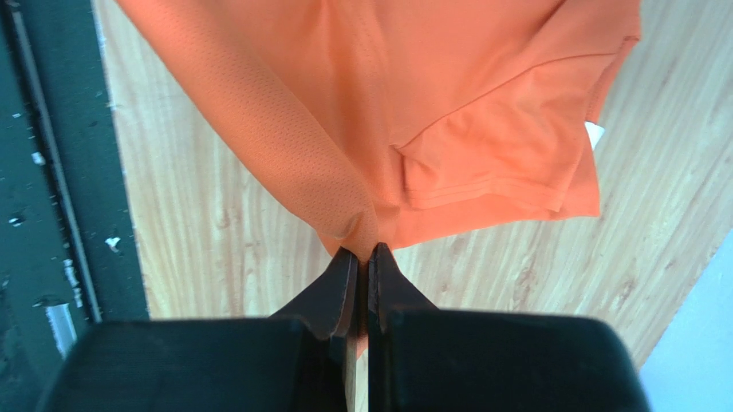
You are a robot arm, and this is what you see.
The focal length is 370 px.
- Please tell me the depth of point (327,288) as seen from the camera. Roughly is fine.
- 4 in
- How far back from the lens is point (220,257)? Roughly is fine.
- 11 in
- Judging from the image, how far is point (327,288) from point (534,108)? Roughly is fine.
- 10 in
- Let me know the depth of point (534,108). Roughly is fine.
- 11 in
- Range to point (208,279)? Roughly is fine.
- 11 in
